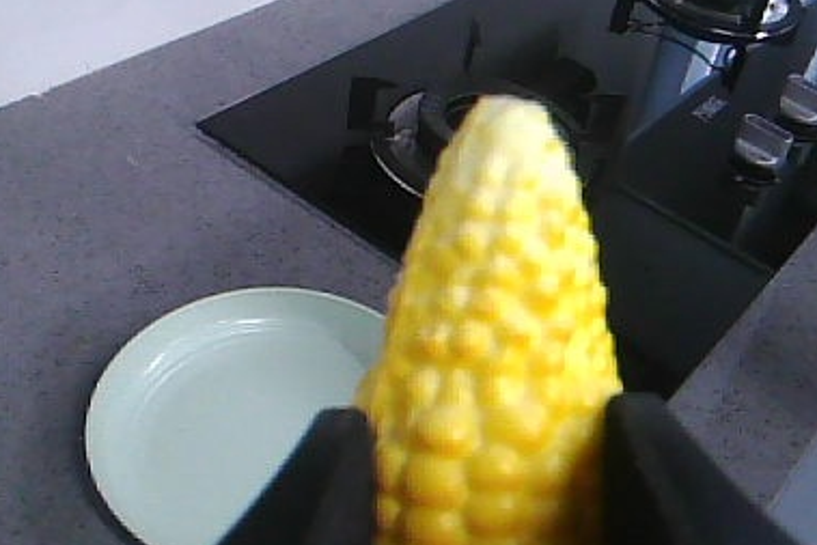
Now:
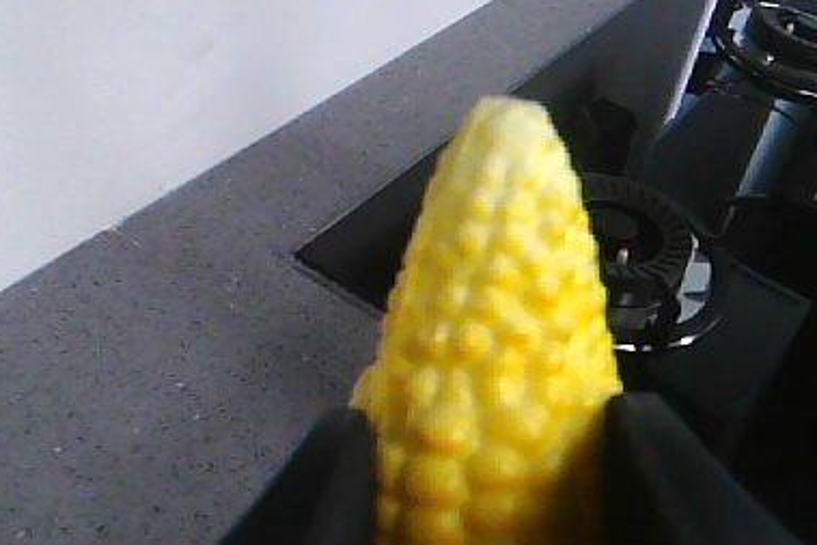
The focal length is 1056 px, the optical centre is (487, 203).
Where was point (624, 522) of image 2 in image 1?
on the gripper
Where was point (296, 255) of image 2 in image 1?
[197, 125]
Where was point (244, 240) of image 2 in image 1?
[153, 111]
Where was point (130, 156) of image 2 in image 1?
[57, 32]
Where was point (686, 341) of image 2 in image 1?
hidden
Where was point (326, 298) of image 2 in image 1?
[217, 159]
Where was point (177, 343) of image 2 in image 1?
[78, 183]
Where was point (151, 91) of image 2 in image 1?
out of view
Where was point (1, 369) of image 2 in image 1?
out of view
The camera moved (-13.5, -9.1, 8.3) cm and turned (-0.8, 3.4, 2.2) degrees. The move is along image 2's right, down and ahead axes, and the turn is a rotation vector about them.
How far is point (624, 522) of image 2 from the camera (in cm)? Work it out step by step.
Same point in image 1: it moves with the camera, so can't triangulate
Estimated depth ~ 10.2 cm
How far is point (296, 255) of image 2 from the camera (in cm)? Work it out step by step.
Same point in image 1: (197, 125)
Lens distortion: small
Without the rotation = (197, 125) rotated by (0.8, -3.4, -2.2) degrees = (125, 121)
Parallax in x = 125 - 296 = -171 px
Pixels from centre = 125 - 487 = -362 px
Depth = (focal length * move right - pixels from centre * move ahead) / parallax = (1056 * (-13.5) - (-362) * 8.3) / (-171) = (-14256 - (-3004.6)) / (-171) = -11251.4 / (-171) = 65.8 cm
